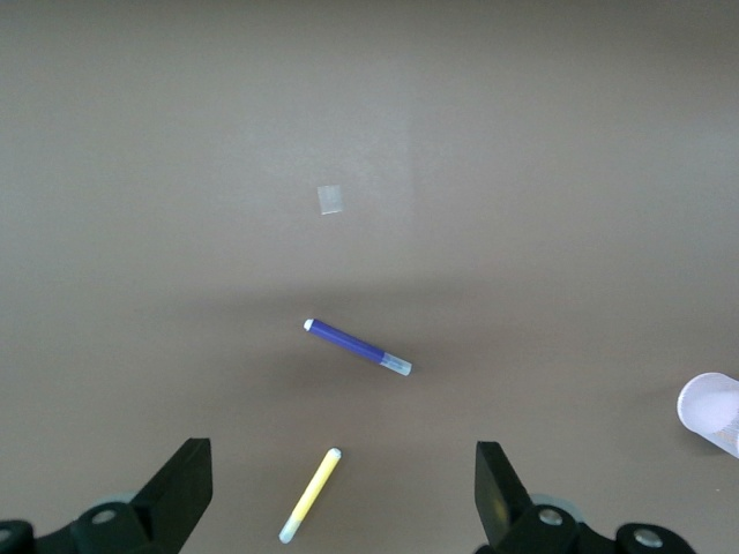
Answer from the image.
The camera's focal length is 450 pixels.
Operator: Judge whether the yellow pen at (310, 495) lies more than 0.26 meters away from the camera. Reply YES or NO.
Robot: YES
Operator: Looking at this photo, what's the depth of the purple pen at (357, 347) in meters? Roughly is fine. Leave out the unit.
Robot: 0.52
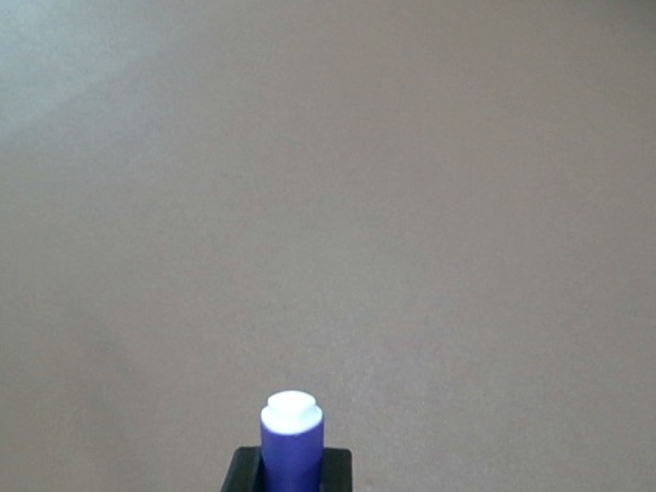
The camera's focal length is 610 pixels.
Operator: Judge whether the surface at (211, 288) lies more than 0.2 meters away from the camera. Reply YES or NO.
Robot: YES
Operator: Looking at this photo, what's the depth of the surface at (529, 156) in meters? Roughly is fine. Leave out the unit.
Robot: 0.37
